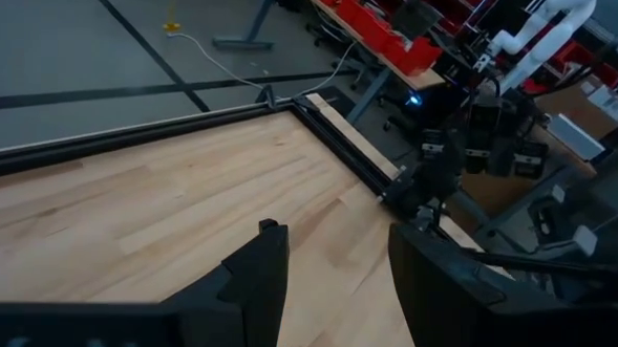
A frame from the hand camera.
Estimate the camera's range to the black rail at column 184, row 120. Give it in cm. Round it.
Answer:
Seen from the camera, the black rail at column 184, row 120 lies at a depth of 60 centimetres.
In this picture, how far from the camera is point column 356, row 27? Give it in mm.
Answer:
Point column 356, row 27 appears at a camera distance of 2213 millimetres.
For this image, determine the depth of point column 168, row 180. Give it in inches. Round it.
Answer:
The range from the camera to point column 168, row 180 is 20 inches.
